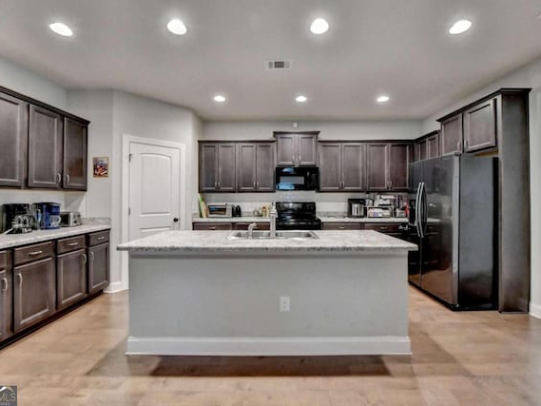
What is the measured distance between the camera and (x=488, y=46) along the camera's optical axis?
2820mm

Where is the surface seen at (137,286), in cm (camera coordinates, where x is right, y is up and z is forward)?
(-107, -67, 227)

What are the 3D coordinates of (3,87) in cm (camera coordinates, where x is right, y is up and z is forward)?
(-245, 105, 255)

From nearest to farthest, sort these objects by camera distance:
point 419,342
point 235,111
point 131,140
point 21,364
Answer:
point 21,364, point 419,342, point 131,140, point 235,111

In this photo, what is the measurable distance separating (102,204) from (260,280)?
8.88 feet

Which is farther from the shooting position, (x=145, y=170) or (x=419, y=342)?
(x=145, y=170)

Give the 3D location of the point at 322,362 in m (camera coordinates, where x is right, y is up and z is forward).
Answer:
(0.40, -1.22, 2.22)

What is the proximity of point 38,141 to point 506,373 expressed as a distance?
4664 mm

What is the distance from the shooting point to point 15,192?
3089 mm

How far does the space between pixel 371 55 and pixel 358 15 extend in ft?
2.35

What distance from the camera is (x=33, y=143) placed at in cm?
293

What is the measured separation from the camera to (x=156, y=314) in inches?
89.4

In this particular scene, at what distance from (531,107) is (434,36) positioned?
1496 millimetres

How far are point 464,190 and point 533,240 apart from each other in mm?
856

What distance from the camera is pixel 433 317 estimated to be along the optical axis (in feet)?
10.3

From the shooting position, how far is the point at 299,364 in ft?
7.19

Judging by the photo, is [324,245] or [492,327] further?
[492,327]

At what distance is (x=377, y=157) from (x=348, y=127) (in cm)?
80

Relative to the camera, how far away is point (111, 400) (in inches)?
69.7

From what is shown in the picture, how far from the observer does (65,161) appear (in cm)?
339

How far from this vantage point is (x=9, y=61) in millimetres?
2984

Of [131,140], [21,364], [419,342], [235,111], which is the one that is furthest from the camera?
[235,111]
